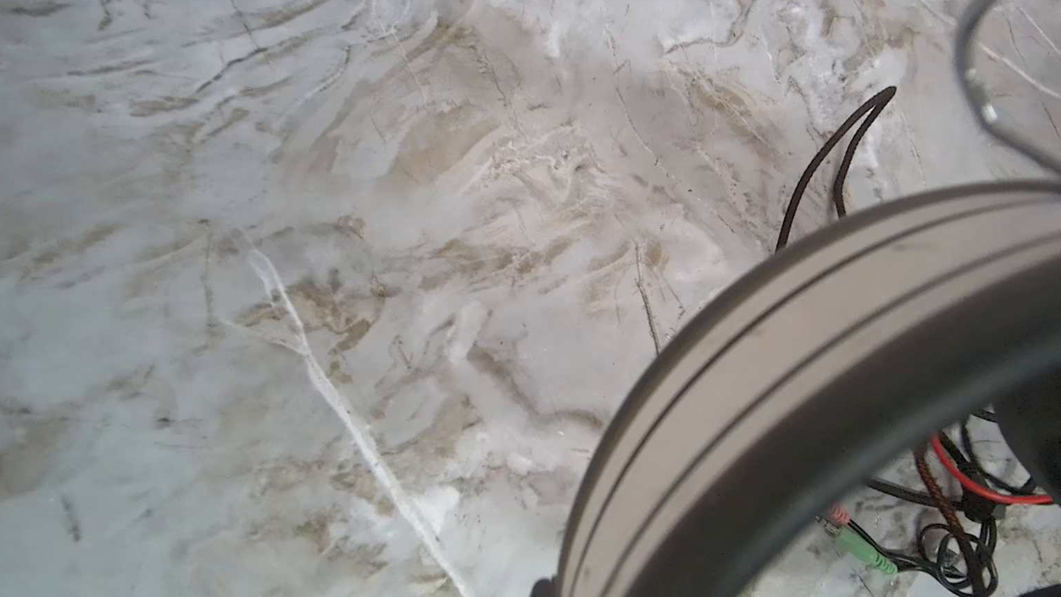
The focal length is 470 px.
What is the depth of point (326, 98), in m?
0.231
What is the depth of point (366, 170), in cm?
22.7
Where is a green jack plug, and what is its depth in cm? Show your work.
Pixel: (849, 541)
Edges: (838, 534), (892, 574)
Size in pixels = √((892 − 838)² + (574 − 534)²) = 67 px
Physical size ≈ 3.2 cm
Distance from the camera = focal length × physical size / size in pixels = 470 × 3.2 / 67 = 22.4 cm
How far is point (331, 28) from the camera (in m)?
0.240
